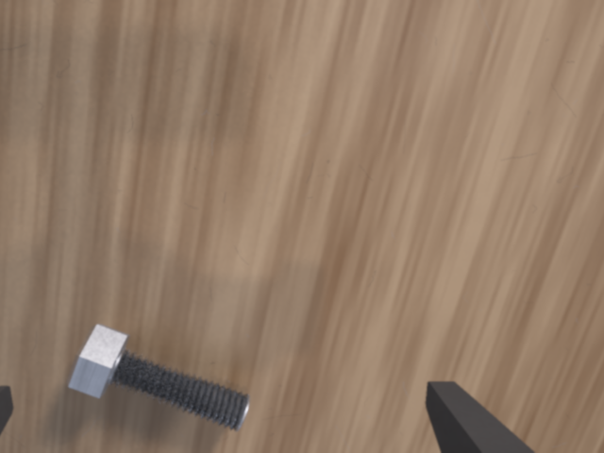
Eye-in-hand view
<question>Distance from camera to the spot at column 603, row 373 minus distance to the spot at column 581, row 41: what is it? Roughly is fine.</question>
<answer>0.04 metres</answer>
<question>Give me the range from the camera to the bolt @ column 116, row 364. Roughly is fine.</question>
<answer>0.21 metres</answer>
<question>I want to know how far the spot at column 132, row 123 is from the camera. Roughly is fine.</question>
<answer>0.20 metres</answer>
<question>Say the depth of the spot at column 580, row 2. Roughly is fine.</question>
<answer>0.19 metres</answer>
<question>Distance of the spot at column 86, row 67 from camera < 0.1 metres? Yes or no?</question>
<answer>No</answer>
